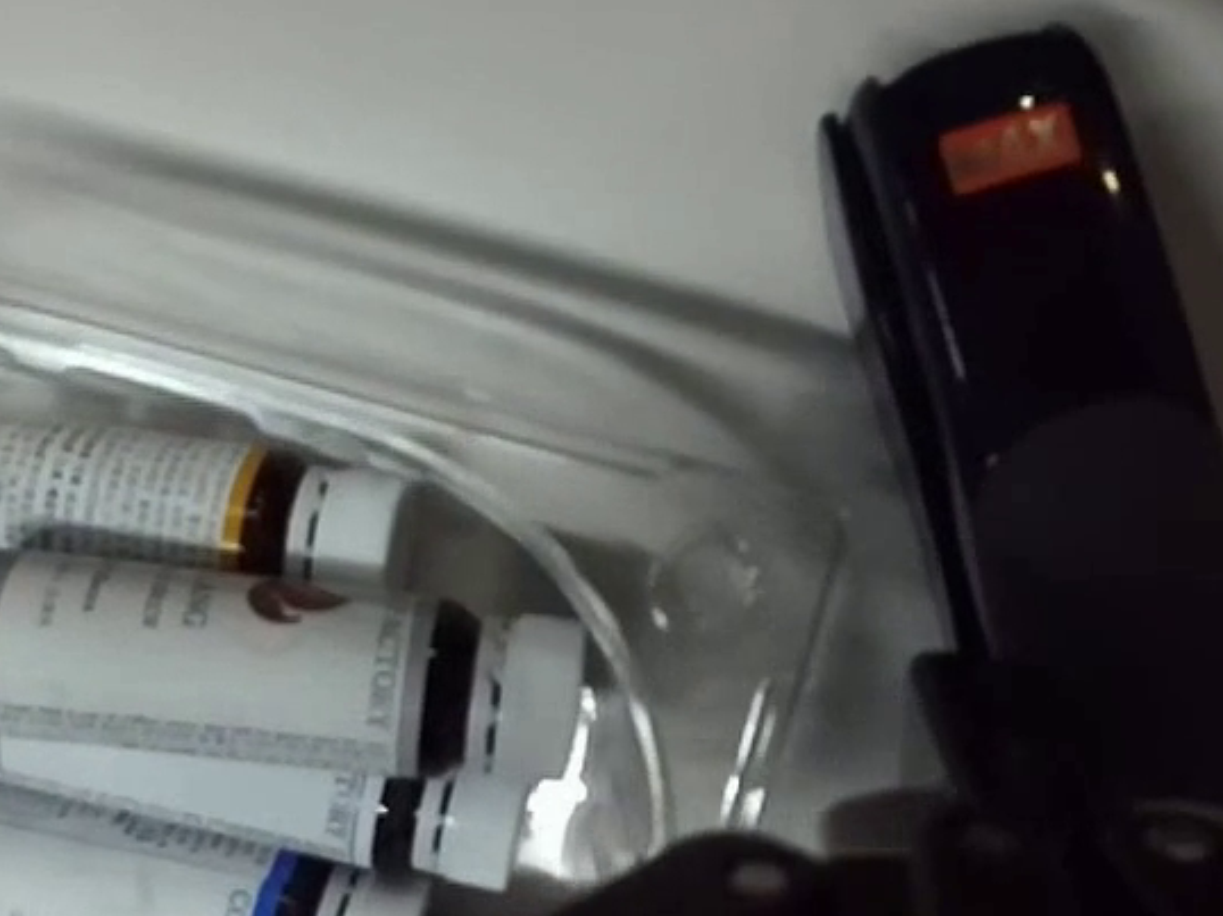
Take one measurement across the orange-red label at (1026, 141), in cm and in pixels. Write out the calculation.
True size: about 1.5 cm
Edges: (944, 165), (1073, 129)
Apparent size = sqrt((1073 - 944)^2 + (165 - 129)^2) = 134 px
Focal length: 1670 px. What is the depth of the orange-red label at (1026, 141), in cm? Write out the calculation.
Distance from the camera = focal length * true size / apparent size = 1670 * 1.5 / 134 = 18.7 cm
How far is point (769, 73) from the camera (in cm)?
23.4
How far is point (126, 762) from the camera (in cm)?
22.2
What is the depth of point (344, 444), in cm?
24.2
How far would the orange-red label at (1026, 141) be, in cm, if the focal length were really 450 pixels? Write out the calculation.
Distance from the camera = focal length * true size / apparent size = 450 * 1.5 / 134 = 5.0 cm
